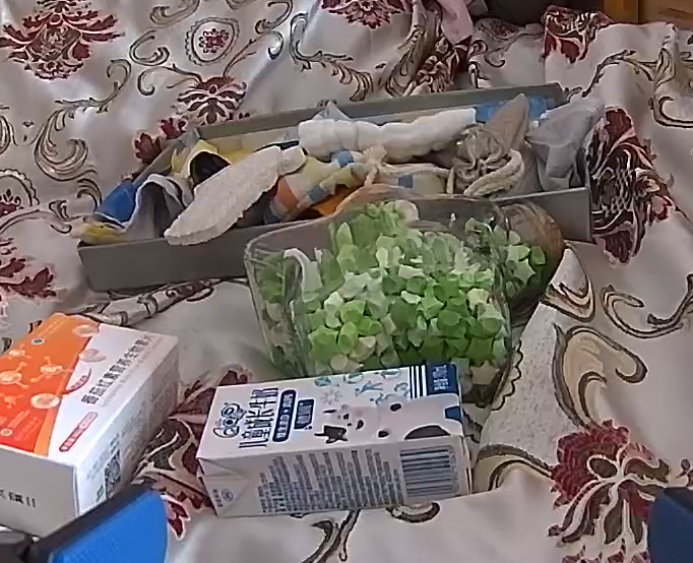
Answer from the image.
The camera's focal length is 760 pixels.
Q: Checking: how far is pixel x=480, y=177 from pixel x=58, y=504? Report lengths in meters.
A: approximately 0.312 meters
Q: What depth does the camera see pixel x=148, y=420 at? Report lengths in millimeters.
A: approximately 343 millimeters
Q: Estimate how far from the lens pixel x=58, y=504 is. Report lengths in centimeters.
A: approximately 27.8 centimeters
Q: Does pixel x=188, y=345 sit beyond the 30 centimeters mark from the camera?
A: yes
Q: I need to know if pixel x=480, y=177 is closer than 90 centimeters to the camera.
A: yes
